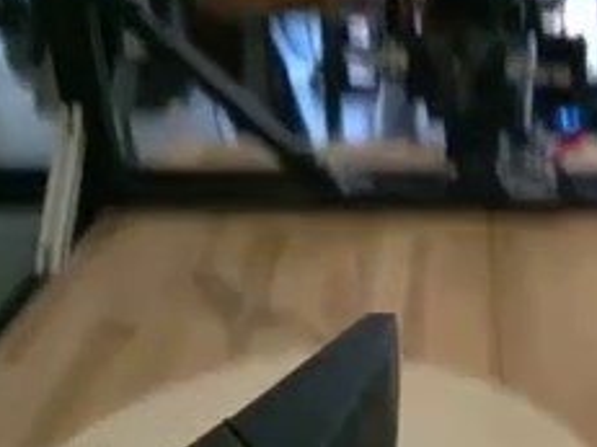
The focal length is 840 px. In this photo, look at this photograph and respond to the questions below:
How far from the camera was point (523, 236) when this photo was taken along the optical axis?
75.6cm

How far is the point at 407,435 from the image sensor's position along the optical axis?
0.54 meters

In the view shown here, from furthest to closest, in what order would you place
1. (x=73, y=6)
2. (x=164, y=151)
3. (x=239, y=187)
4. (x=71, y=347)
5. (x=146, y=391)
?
1. (x=164, y=151)
2. (x=239, y=187)
3. (x=73, y=6)
4. (x=71, y=347)
5. (x=146, y=391)

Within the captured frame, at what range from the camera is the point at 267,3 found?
5.835 feet

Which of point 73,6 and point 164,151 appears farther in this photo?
point 164,151

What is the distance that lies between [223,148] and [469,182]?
0.920 feet

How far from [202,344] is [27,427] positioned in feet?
0.42

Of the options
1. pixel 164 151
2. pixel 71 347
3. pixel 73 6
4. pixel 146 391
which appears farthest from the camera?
pixel 164 151

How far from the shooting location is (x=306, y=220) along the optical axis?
0.82 metres

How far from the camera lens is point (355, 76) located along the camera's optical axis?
2.122 ft

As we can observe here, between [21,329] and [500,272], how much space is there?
0.38m

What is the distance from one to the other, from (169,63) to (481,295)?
0.35 m

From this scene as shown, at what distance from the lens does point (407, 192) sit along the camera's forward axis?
817 mm

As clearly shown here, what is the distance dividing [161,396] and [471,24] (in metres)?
0.33

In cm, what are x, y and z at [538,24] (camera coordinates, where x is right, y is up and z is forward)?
(17.5, 14.6, 59.5)

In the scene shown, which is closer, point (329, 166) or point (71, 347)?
point (71, 347)

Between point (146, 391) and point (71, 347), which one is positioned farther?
point (71, 347)

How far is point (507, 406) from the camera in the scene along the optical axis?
0.55 m

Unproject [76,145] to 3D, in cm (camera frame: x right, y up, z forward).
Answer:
(-19.5, 7.1, 82.4)

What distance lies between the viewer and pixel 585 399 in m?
0.55

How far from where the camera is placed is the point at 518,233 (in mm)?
762

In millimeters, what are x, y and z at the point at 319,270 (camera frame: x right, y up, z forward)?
(20, -40, 737)

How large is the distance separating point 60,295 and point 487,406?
36.7 centimetres
